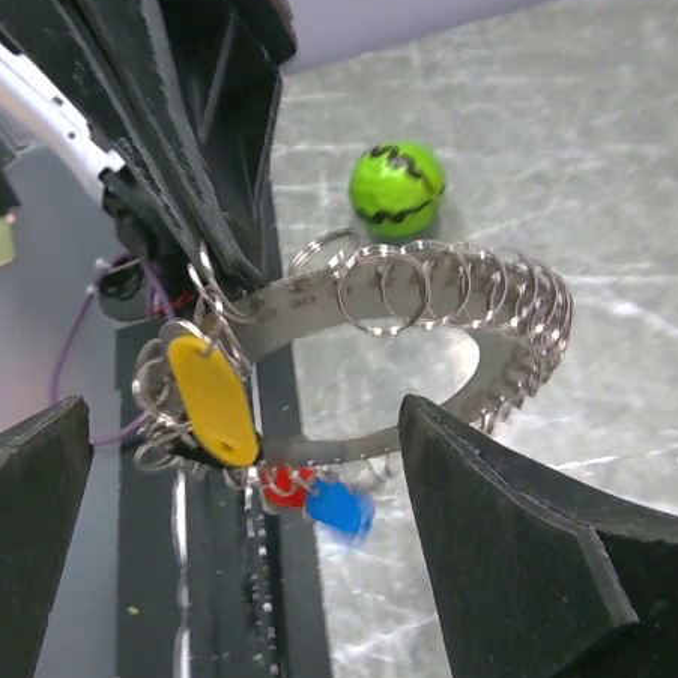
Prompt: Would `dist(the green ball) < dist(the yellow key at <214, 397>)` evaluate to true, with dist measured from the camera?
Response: no

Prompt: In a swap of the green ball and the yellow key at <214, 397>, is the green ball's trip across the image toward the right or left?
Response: left

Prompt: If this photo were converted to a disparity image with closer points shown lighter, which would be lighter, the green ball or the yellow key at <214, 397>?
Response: the yellow key

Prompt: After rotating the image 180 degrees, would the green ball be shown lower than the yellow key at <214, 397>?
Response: yes

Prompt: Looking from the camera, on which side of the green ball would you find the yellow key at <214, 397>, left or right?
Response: left

